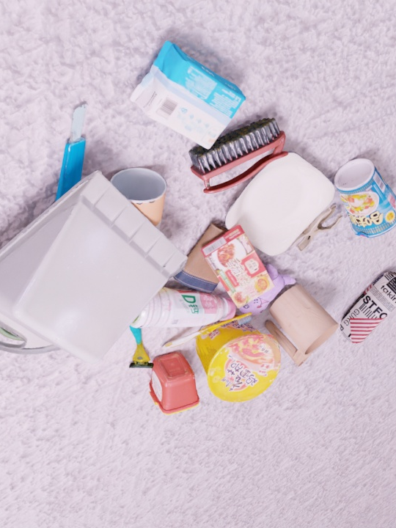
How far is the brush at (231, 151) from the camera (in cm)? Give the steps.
Opposite edges: (193, 174), (285, 135)
Physical size across the line of sight: about 14.5 cm
Size in pixels = sqrt((285 - 193)^2 + (174 - 135)^2) = 100 px
Focal length: about 670 px
Depth = focal length * physical size / size in pixels = 670 * 14.5 / 100 = 97.2 cm
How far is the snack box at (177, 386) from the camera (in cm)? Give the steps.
Opposite edges: (174, 351), (174, 413)
Physical size across the line of sight: about 11.1 cm
Size in pixels = 413 - 351 = 62 px
Depth = focal length * physical size / size in pixels = 670 * 11.1 / 62 = 120.0 cm
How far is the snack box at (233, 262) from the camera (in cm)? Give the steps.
Opposite edges: (219, 236), (257, 298)
Physical size across the line of sight: about 11.9 cm
Size in pixels = sqrt((257 - 219)^2 + (298 - 236)^2) = 73 px
Depth = focal length * physical size / size in pixels = 670 * 11.9 / 73 = 109.2 cm
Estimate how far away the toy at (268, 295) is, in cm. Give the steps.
Opposite edges: (272, 264), (242, 312)
Physical size across the line of sight: about 10.2 cm
Size in pixels = sqrt((272 - 242)^2 + (312 - 264)^2) = 57 px
Depth = focal length * physical size / size in pixels = 670 * 10.2 / 57 = 119.9 cm
